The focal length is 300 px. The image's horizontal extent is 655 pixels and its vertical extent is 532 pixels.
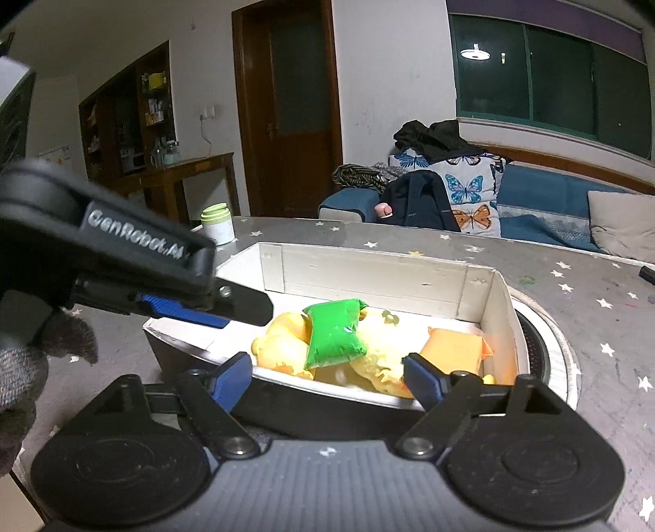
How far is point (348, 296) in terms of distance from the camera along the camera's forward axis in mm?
352

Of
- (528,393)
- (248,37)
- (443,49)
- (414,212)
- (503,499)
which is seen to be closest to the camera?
(503,499)

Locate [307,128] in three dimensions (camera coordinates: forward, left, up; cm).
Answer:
(218.6, 15.9, 122.4)

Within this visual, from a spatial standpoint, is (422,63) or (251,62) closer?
(422,63)

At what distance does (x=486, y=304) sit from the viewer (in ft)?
0.949

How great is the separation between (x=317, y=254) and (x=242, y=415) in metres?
0.195

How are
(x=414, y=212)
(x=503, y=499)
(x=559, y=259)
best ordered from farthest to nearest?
1. (x=414, y=212)
2. (x=559, y=259)
3. (x=503, y=499)

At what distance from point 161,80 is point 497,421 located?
11.544 feet

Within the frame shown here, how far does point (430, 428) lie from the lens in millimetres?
61

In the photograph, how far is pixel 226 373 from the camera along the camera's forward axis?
3.81 inches

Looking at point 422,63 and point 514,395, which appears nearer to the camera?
point 514,395

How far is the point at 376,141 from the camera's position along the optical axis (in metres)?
1.872

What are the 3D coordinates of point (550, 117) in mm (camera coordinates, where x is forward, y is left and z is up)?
(1734, -1857, 1381)

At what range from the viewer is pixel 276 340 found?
0.760 feet

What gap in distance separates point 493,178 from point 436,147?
35.9cm

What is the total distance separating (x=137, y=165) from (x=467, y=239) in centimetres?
428.4

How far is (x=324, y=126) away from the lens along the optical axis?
6.956 ft

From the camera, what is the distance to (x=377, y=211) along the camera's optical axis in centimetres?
127.7

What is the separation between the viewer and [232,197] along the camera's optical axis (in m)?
2.512

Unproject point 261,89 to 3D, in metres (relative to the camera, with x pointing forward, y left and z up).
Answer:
(2.108, 0.549, 1.607)

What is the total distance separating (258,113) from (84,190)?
2590 mm

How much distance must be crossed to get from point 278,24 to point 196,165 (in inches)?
55.25
